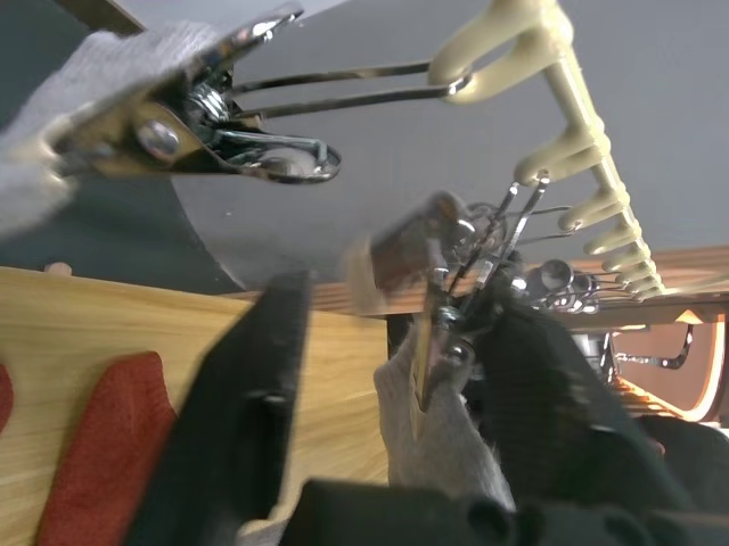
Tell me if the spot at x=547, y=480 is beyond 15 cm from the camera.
No
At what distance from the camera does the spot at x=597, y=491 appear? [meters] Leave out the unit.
0.063
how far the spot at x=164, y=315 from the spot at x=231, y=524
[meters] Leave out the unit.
0.284
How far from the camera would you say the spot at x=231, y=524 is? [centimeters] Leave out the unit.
5.9
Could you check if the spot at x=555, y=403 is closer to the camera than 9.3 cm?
Yes
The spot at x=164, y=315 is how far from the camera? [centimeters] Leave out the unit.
31.5
